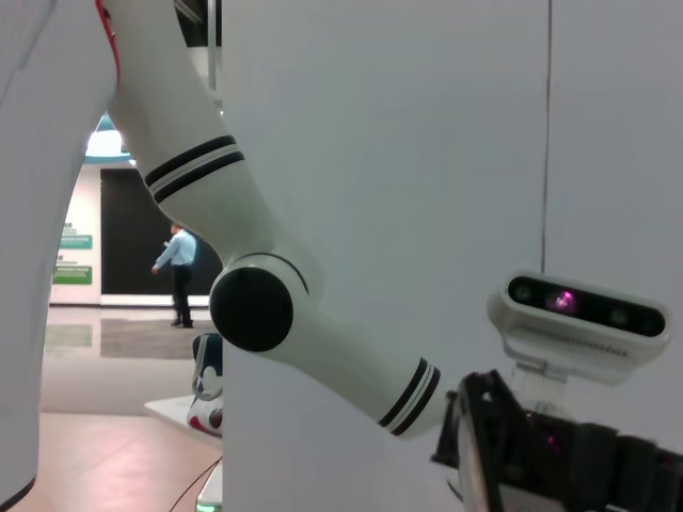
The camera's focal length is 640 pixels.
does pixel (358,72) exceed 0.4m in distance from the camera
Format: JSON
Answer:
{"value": true}
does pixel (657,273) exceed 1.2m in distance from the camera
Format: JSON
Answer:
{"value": false}
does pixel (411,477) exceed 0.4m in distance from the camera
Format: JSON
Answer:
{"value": true}
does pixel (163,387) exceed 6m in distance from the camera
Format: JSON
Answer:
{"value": false}
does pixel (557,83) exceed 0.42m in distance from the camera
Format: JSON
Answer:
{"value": true}
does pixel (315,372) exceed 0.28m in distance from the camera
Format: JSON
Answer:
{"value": true}
